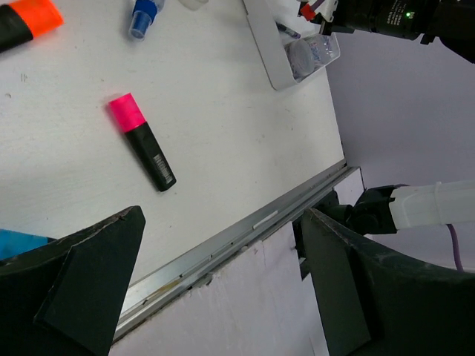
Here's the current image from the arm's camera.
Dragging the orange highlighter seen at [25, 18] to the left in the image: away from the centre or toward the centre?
away from the centre
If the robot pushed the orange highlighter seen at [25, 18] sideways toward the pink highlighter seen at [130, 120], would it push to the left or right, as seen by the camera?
right
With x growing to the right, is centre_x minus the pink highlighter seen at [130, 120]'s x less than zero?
no
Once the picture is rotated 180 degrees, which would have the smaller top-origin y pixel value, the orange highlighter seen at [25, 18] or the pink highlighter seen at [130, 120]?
the pink highlighter
